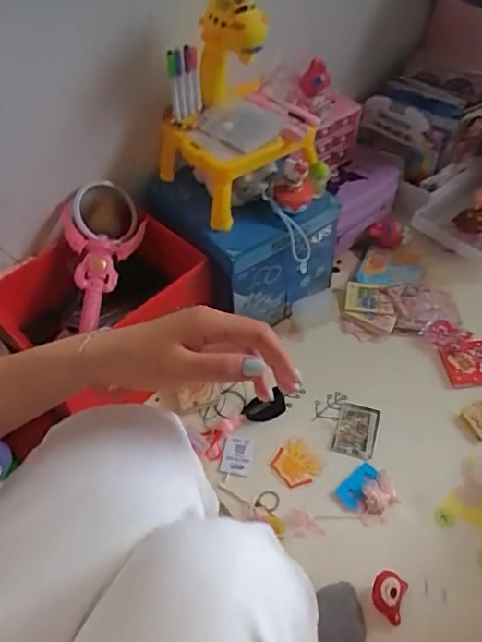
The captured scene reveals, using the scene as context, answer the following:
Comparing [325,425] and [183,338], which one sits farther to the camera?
[325,425]

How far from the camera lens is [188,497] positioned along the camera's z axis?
404mm

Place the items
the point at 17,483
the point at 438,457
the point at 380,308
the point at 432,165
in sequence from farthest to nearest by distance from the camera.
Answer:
the point at 432,165 > the point at 380,308 > the point at 438,457 > the point at 17,483

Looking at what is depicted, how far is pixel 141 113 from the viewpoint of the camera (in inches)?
33.85

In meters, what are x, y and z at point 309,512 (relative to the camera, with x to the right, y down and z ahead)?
(0.099, 0.274, 0.788)

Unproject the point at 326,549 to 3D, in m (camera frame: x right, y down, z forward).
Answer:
(0.117, 0.313, 0.756)

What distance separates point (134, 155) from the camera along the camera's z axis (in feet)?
2.89

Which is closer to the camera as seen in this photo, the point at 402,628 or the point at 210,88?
the point at 402,628

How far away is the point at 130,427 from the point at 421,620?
53.9 centimetres

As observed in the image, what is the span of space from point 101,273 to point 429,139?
72.1 centimetres

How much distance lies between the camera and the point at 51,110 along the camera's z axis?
33.52 inches

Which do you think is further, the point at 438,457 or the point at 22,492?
the point at 438,457

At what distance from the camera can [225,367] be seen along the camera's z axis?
14.17 inches

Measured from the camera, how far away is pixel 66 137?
85.4 cm

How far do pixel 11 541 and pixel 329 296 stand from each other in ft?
2.46

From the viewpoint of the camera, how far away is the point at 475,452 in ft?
2.73

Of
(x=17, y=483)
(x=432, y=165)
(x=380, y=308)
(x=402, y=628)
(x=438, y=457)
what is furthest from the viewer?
(x=432, y=165)

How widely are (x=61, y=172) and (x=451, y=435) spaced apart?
0.74m

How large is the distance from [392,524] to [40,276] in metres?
0.65

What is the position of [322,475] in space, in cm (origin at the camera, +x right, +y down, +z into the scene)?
(12.2, 23.1, 82.3)

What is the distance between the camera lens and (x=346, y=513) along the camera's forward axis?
0.79 meters

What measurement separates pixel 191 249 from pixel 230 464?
13.48 inches

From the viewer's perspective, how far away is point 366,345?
3.256ft
